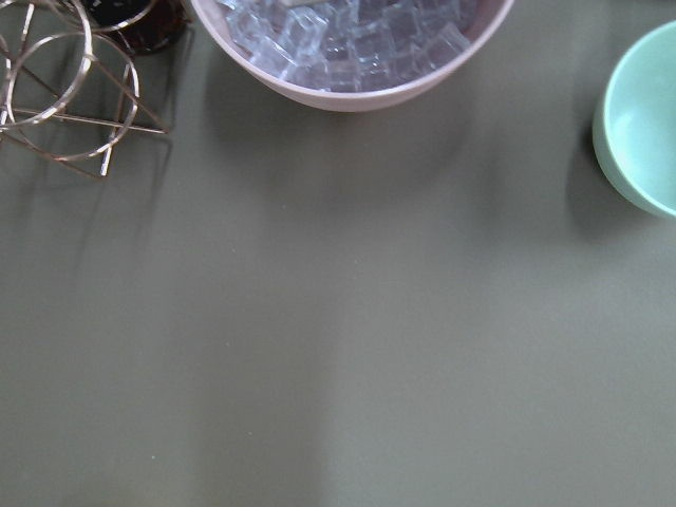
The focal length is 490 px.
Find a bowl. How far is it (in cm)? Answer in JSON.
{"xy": [635, 118], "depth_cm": 36.0}
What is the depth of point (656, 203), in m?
0.308
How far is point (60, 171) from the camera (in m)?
0.374
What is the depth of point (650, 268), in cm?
35.3
